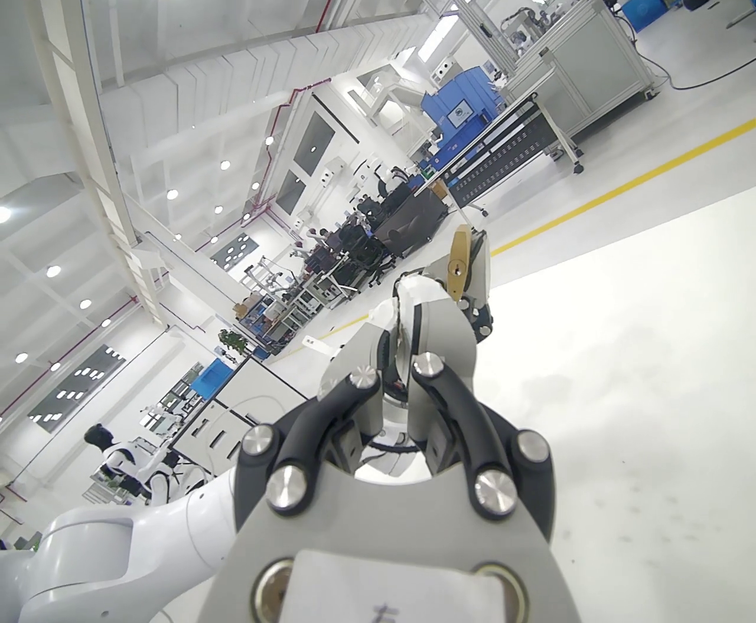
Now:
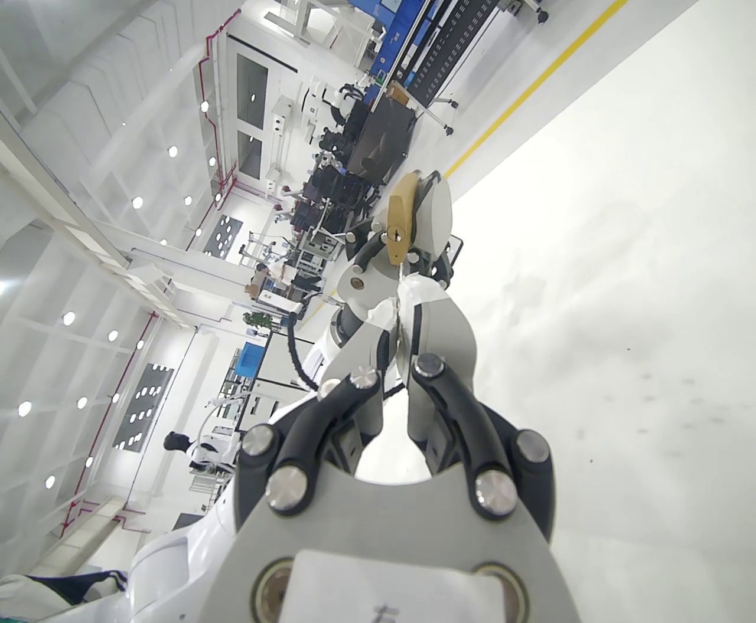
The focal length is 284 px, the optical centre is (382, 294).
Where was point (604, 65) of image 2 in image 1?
[620, 223]
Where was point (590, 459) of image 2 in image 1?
[572, 560]
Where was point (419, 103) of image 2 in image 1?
[455, 202]
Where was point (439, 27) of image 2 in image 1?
[490, 152]
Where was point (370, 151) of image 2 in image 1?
[399, 226]
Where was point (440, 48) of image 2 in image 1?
[486, 167]
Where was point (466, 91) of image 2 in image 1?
[497, 206]
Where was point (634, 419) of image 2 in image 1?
[619, 527]
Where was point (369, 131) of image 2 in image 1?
[404, 210]
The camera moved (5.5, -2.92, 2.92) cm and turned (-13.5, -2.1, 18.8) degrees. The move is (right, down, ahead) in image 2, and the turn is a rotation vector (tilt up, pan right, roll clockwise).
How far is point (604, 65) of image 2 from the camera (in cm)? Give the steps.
Same point in image 1: (620, 223)
Lens distortion: too large to triangulate
Depth by eye ≈ 117.6 cm
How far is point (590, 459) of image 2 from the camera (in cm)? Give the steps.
Same point in image 1: (572, 560)
Lens distortion: too large to triangulate
Depth by eye ≈ 22.4 cm
